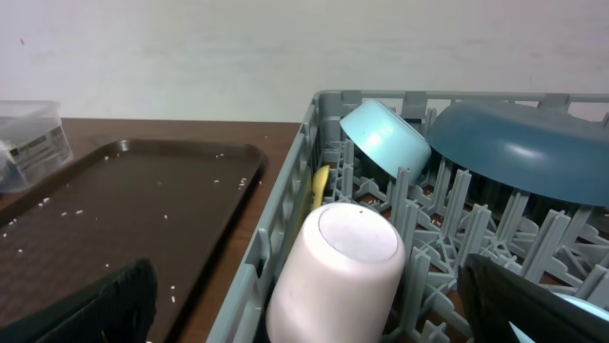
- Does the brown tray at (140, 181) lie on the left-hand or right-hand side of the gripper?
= left
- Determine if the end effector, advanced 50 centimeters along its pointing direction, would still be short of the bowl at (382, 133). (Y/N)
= N
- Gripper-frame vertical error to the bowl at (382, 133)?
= down 3.2 centimeters
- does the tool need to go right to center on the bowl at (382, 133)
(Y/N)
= Y
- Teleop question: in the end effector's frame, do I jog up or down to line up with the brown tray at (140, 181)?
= down
